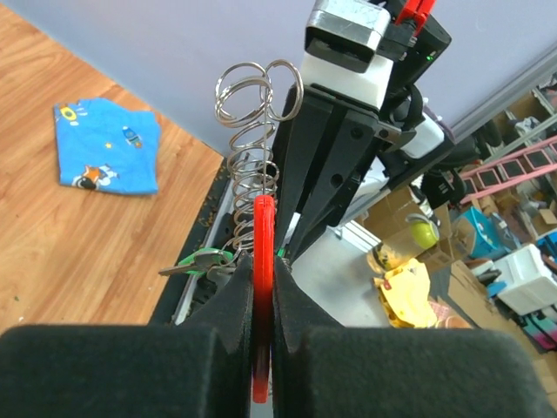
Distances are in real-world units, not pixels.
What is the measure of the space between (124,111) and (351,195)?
0.547 m

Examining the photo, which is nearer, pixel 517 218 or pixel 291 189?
pixel 291 189

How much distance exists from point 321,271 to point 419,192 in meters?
1.133

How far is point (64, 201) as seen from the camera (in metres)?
0.531

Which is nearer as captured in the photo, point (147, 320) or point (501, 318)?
point (147, 320)

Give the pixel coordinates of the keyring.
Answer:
(247, 166)

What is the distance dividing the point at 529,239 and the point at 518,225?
19.4 cm

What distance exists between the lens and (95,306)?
1.570ft

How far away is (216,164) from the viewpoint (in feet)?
2.578

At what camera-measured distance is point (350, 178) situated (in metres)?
0.270

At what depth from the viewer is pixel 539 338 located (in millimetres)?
3059

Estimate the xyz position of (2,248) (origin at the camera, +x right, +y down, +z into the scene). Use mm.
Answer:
(-340, 49, 445)

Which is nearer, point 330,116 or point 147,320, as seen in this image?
point 330,116

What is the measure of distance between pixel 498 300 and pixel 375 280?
269.9 cm

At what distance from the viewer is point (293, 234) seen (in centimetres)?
24.9

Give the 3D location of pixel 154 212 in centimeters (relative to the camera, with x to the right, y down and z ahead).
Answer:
(-20.7, 0.5, 62.0)

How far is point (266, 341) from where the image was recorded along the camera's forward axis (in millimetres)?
108

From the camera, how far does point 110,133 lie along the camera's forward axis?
2.075 feet
